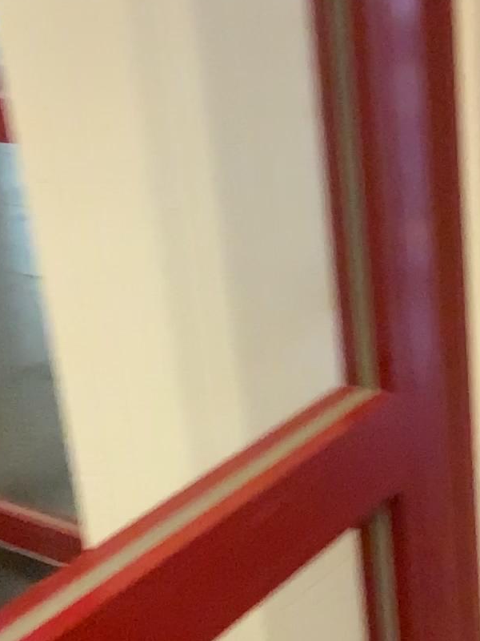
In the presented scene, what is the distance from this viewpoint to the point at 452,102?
102 centimetres

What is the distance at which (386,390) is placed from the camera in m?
1.09

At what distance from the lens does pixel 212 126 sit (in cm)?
125

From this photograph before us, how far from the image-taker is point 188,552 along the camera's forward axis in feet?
2.93

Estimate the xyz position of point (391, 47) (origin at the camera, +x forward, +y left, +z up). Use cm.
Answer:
(102, -12, 22)

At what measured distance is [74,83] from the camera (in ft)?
5.03

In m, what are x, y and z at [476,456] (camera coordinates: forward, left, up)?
(1.14, -0.21, -0.12)

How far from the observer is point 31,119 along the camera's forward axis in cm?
154

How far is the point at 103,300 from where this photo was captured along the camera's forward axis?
1588 millimetres

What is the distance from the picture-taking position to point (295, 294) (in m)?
1.26

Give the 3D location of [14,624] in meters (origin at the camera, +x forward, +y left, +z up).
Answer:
(0.83, 0.14, -0.19)

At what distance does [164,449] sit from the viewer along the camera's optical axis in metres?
1.55
